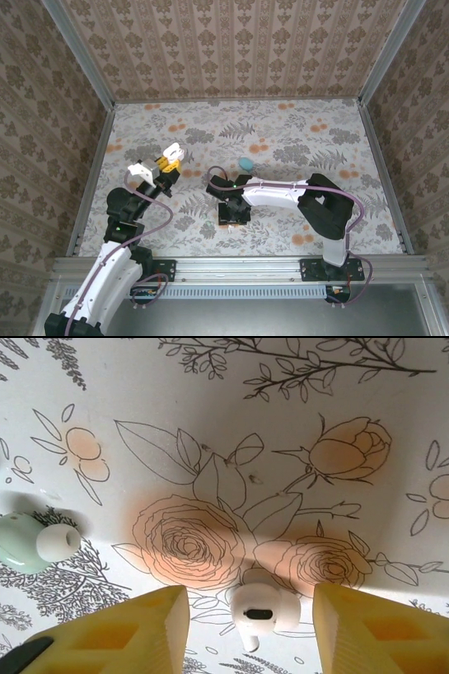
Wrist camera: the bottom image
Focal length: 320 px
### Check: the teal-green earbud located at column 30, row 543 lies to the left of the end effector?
yes

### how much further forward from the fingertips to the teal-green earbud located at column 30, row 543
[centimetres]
roughly 1.3 cm

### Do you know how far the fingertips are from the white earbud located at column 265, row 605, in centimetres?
roughly 0.5 cm

